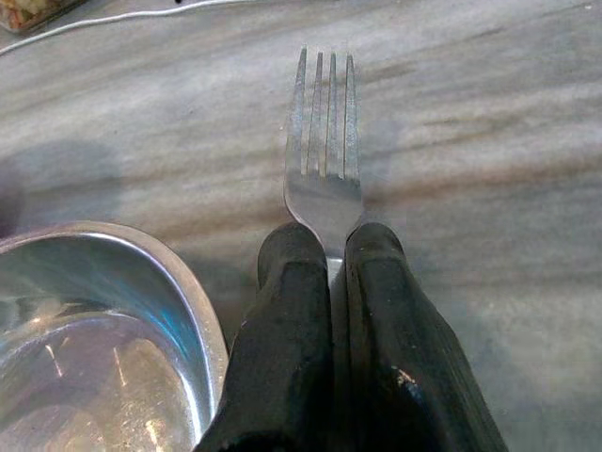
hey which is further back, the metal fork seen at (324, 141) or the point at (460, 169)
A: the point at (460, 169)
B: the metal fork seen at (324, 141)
B
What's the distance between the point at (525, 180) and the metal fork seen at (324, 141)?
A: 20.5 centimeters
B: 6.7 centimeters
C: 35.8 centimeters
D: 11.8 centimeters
B
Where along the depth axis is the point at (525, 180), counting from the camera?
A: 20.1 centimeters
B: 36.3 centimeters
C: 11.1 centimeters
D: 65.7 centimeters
C
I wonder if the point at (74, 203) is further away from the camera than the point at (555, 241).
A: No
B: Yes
B
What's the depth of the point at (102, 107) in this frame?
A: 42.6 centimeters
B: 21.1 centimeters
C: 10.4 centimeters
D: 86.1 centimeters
B
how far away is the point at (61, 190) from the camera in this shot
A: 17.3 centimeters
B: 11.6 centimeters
A
